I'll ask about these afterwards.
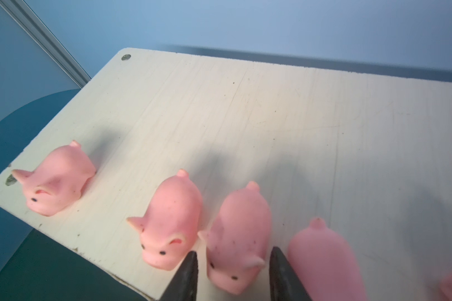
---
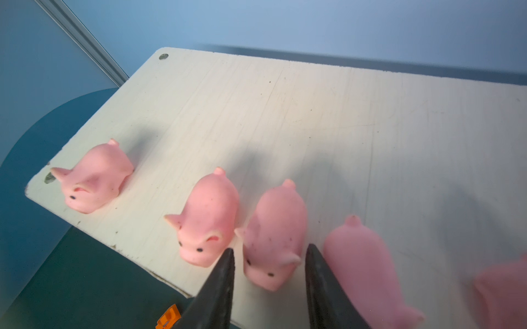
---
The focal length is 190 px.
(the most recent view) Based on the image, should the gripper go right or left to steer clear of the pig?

right

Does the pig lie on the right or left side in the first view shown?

left

